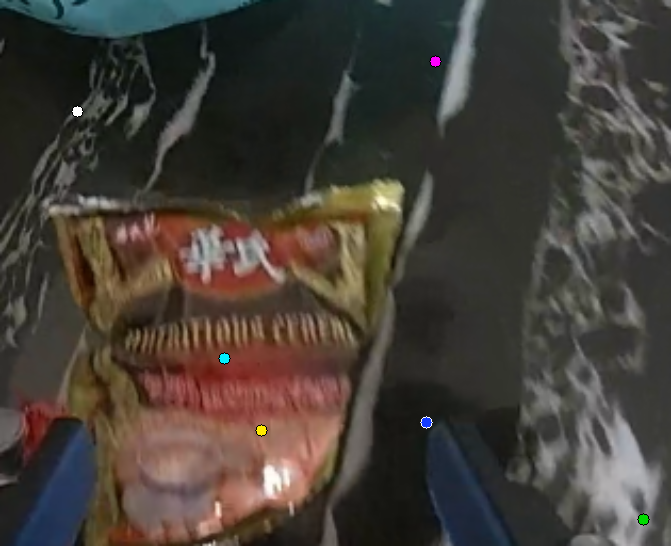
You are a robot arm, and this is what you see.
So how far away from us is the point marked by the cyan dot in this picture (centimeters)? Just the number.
13.4

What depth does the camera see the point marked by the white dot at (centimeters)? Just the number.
19.9

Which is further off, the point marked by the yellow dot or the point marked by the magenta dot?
point marked by the magenta dot

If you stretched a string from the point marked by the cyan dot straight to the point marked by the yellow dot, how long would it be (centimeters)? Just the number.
1.8

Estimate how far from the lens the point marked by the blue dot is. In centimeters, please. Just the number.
15.0

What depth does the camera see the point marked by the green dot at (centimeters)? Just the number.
13.3

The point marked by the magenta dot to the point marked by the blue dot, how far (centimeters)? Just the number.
10.5

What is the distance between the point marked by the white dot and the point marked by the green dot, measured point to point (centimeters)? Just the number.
21.5

